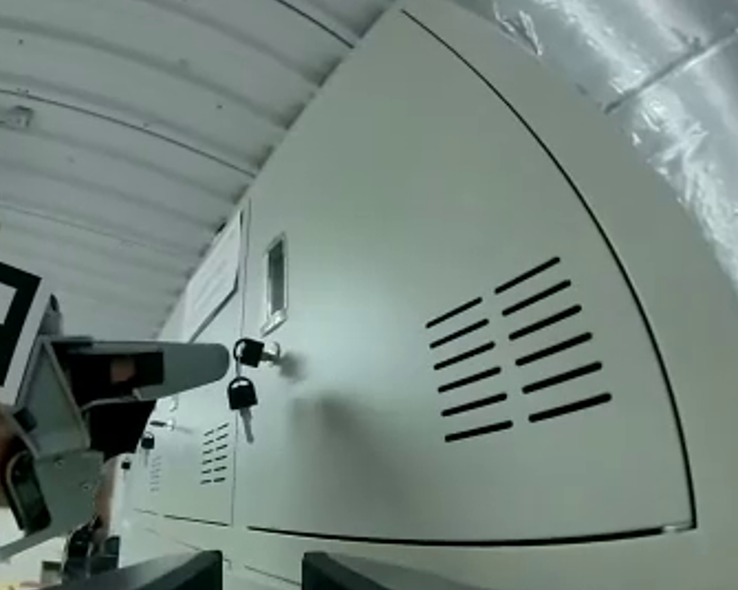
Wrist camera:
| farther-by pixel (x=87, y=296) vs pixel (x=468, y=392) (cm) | 177.1 |
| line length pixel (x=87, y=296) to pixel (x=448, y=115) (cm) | 267.6 |
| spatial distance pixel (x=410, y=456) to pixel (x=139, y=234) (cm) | 206.8 |
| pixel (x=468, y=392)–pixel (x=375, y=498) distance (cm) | 6.8 |
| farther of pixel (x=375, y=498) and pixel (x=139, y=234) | pixel (x=139, y=234) |
